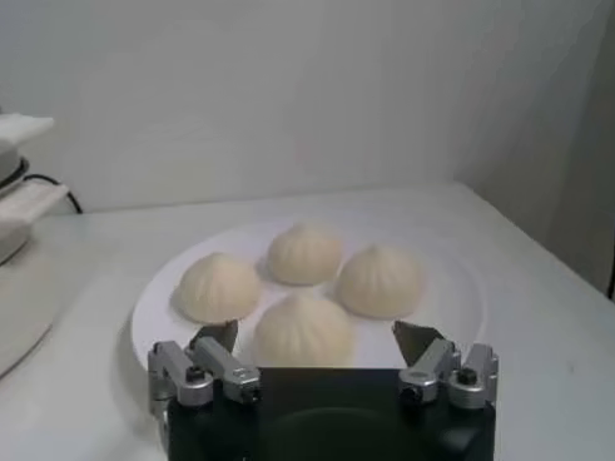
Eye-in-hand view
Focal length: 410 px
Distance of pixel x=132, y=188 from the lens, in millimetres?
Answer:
Around 655 mm.
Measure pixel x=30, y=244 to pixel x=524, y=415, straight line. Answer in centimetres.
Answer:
About 43.8 cm.
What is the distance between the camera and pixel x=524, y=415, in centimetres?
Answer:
29.8 cm from the camera.
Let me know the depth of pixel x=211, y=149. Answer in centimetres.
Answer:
It's about 63.7 cm away.
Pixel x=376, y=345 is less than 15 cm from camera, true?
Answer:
no
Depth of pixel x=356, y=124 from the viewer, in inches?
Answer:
25.0 in or so.
